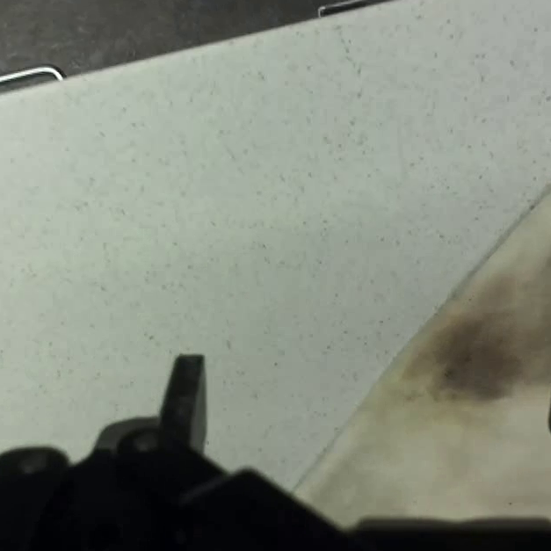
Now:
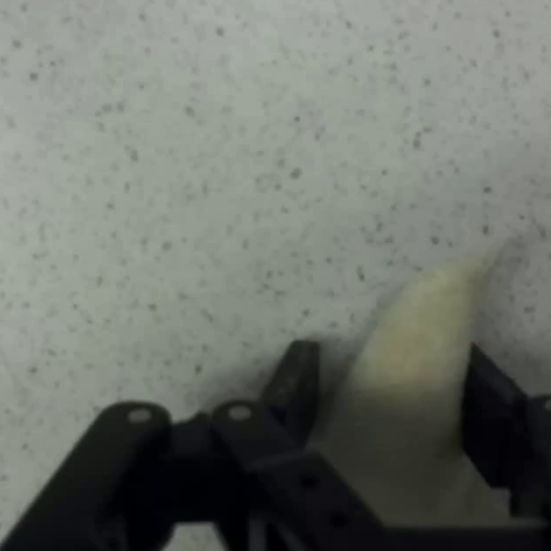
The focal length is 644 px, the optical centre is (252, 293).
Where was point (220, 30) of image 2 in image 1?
[536, 27]
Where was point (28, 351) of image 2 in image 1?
[412, 155]
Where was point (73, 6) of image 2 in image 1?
[477, 6]
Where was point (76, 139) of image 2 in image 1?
[460, 65]
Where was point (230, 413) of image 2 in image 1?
on the gripper
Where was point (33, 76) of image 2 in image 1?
[451, 34]
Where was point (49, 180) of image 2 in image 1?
[444, 82]
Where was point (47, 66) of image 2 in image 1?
[458, 31]
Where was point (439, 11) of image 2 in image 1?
out of view
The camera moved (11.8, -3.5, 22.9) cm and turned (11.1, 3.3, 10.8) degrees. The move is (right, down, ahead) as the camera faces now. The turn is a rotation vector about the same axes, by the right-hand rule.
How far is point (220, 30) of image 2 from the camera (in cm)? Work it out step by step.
Match in image 1: (536, 27)
Lens distortion: small
Corrected for the turn = (536, 27) rotated by (-11.1, -3.3, -10.8) degrees = (438, 127)
Disparity in x = 438 - 220 = 218 px
Pixels from centre = 438 - 252 = 186 px
Depth = (focal length * move right - pixels from centre * move ahead) / disparity = (644 * 11.8 - 186 * 22.9) / 218 = (7599.2 - 4259.4) / 218 = 3339.8 / 218 = 15.3 cm
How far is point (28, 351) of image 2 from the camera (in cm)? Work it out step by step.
Match in image 1: (412, 155)
Lens distortion: small
Corrected for the turn = (412, 155) rotated by (-11.1, -3.3, -10.8) degrees = (354, 259)
Disparity in x = 354 - 28 = 326 px
Pixels from centre = 354 - 252 = 102 px
Depth = (focal length * move right - pixels from centre * move ahead) / disparity = (644 * 11.8 - 102 * 22.9) / 326 = (7599.2 - 2335.8) / 326 = 5263.4 / 326 = 16.1 cm
